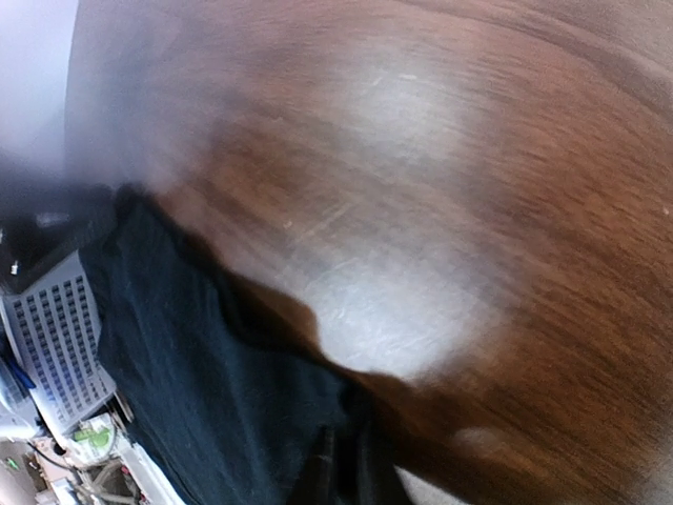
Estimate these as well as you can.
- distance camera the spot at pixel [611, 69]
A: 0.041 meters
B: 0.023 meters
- A
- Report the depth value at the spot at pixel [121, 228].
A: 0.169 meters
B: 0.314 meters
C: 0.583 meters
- A
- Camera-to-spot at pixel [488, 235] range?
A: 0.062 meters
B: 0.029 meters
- A
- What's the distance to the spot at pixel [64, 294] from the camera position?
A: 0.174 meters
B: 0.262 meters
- B
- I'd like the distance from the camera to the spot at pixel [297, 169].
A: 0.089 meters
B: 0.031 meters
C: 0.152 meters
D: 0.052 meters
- A
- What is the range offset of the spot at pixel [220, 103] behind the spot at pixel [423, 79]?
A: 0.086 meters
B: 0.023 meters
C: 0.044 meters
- C
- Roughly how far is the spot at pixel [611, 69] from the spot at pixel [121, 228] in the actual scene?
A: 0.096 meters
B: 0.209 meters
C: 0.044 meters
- B
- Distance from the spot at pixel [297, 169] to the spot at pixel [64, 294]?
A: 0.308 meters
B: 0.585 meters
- A
